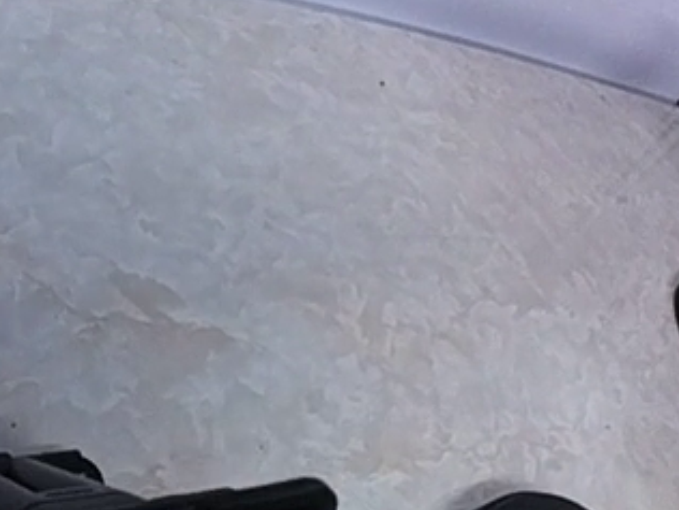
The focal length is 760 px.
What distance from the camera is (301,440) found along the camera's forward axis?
264 mm

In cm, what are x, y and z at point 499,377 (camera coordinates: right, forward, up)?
(7.4, 33.9, -5.5)

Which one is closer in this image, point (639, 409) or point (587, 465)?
point (587, 465)

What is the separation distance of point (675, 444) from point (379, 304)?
20.1 cm

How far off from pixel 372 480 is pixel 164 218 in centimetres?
12.8

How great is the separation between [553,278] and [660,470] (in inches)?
4.71

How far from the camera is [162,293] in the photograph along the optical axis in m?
0.269

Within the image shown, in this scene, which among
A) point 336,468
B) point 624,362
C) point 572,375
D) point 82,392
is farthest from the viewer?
point 624,362

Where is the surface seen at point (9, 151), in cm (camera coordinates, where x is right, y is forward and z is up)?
(-12.5, 26.8, 4.0)

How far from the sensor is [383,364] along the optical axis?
0.306 m

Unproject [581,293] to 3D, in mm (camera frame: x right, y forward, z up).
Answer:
(138, 420, -22)

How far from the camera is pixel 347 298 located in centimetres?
31.7

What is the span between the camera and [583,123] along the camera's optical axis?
1.854 ft

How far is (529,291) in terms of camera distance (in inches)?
15.45

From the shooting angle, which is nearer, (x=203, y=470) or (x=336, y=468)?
(x=203, y=470)

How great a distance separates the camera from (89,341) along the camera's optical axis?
241mm

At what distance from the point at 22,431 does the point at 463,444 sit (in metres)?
0.175

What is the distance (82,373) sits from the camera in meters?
0.233

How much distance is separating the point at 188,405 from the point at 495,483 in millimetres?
134

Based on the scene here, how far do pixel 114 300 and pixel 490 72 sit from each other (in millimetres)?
363

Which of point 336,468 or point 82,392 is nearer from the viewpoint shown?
point 82,392

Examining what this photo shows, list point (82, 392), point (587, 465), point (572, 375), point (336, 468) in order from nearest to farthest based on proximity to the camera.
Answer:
point (82, 392) < point (336, 468) < point (587, 465) < point (572, 375)

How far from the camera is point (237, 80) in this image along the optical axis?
0.367 m
